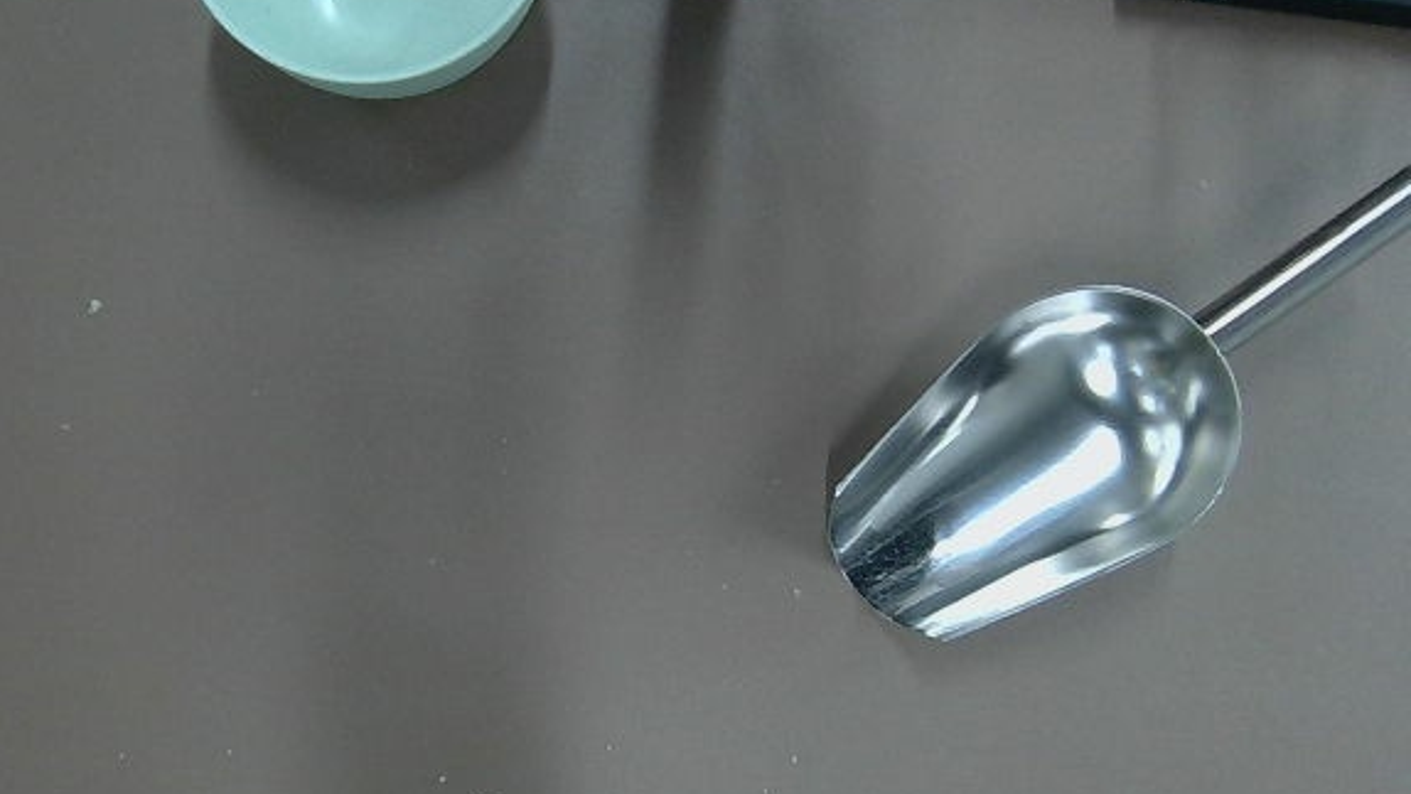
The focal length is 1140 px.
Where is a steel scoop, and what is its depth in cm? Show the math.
Location: (1043, 455)
Opposite edges: (1087, 288), (1195, 523)
Size in the image = √((1195 - 1087)² + (523 - 288)²) = 259 px
True size ≈ 9.2 cm
Depth = focal length × true size / size in the image = 1140 × 9.2 / 259 = 40.5 cm
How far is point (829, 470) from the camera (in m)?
0.440
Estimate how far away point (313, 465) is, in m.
0.443
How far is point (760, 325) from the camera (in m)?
0.444
